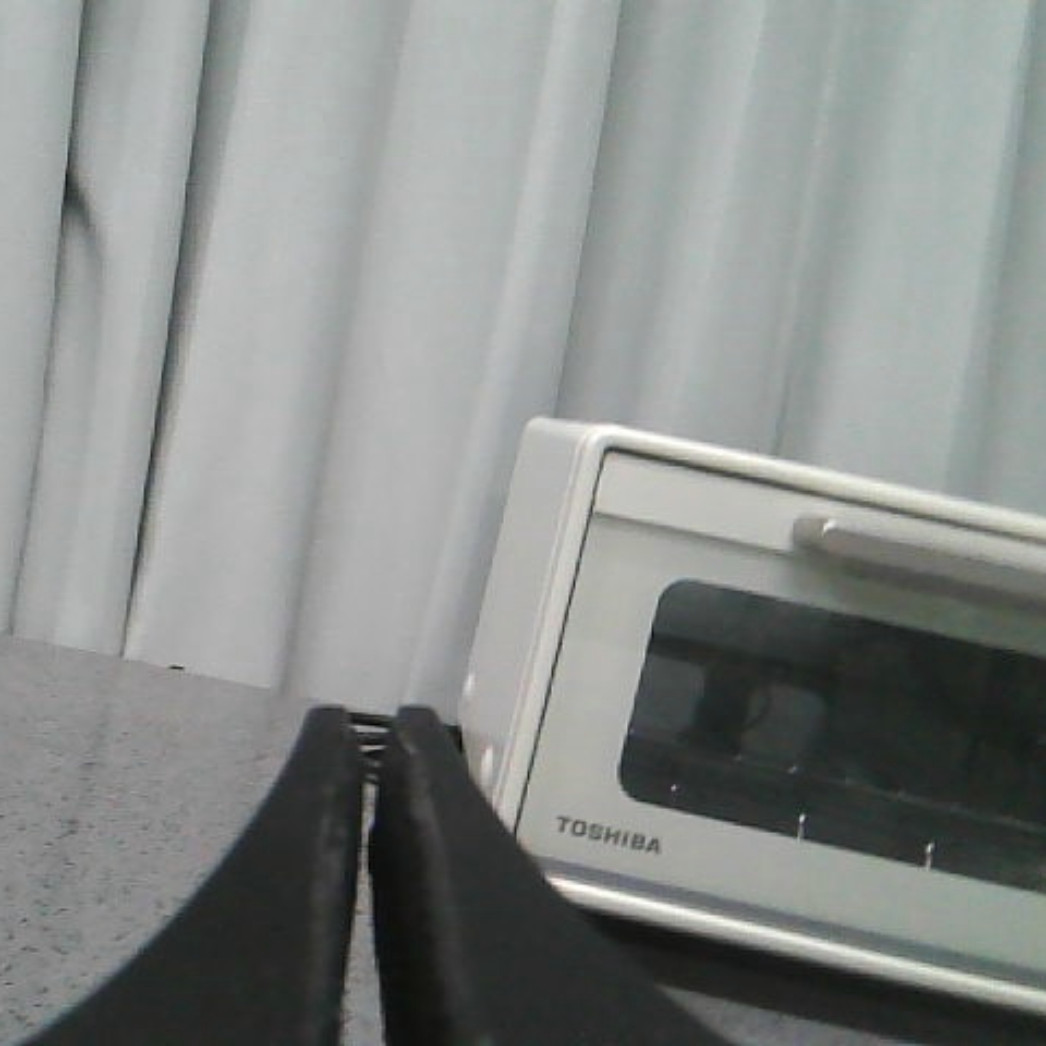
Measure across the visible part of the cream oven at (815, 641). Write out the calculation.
True span ≈ 17.5 cm
Edges: (747, 944), (853, 477)
Span in the image = √((853 - 747)² + (944 - 477)²) = 479 px
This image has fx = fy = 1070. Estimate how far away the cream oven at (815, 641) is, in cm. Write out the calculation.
Depth = focal length × true span / span in the image = 1070 × 17.5 / 479 = 39.1 cm
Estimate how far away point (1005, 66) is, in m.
0.66
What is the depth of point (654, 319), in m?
0.70
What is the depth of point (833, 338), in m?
0.70
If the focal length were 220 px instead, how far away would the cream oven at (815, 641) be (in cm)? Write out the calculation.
Depth = focal length × true span / span in the image = 220 × 17.5 / 479 = 8.0 cm
